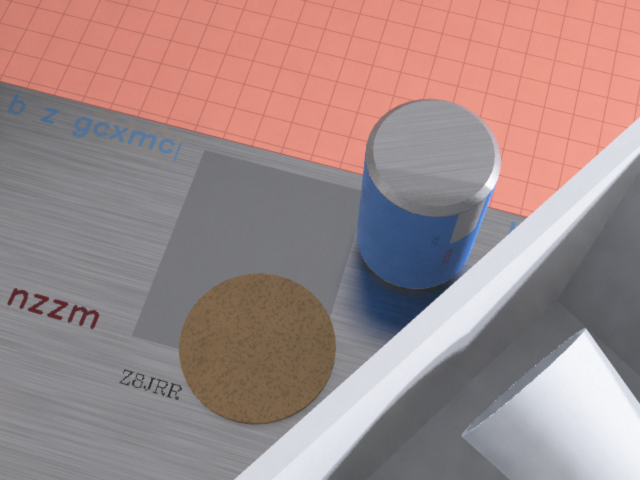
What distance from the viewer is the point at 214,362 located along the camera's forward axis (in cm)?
57.8

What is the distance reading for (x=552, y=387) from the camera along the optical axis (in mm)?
387

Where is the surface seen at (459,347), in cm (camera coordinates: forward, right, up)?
(43.7, 6.4, -4.9)

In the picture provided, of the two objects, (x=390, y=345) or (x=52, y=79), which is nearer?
(x=390, y=345)

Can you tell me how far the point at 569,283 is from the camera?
573 millimetres

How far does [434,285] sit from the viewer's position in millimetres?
599

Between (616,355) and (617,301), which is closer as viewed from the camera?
(617,301)

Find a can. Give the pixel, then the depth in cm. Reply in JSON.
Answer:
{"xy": [425, 191], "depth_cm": 50.9}

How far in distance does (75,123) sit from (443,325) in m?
0.377

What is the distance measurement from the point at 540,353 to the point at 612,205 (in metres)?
0.145

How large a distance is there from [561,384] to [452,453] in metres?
0.183

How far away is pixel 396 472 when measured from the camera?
0.553 meters

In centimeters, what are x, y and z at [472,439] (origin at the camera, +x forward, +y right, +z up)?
(40.9, 6.5, -8.5)

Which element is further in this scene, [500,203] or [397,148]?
[500,203]

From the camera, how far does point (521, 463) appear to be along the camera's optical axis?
15.59 inches

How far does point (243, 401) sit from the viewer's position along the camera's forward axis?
1.864ft

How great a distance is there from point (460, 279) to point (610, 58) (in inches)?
61.24

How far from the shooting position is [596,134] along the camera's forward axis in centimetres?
173.0
